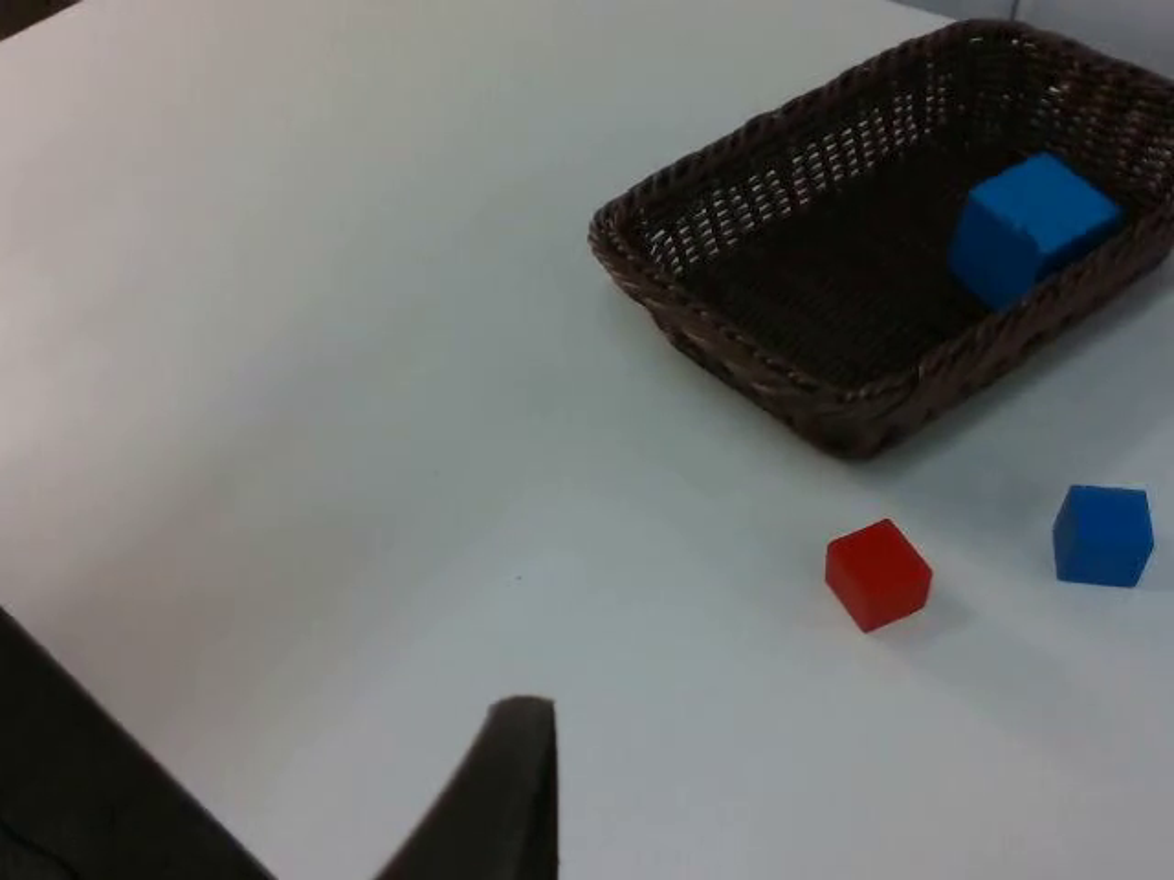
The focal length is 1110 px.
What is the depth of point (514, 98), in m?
0.738
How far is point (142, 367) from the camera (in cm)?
59.2
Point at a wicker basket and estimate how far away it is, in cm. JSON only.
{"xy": [734, 349], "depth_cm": 47.0}
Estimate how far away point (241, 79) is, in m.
0.783
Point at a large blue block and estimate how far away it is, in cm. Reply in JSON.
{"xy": [1031, 224], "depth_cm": 50.3}
